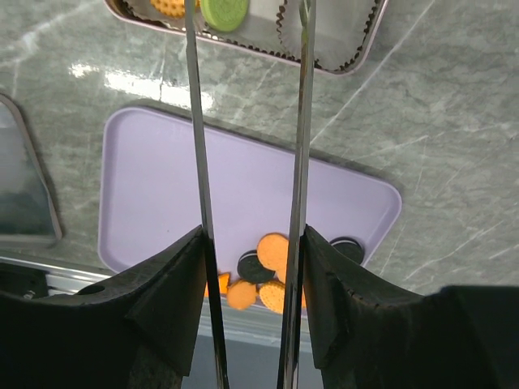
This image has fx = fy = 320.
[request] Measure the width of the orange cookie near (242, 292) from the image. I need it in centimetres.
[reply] 3.8 cm.
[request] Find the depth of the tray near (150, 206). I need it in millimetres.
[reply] 352 mm.
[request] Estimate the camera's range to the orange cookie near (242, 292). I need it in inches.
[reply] 15.6 in.
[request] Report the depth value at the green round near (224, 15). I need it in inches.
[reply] 9.0 in.
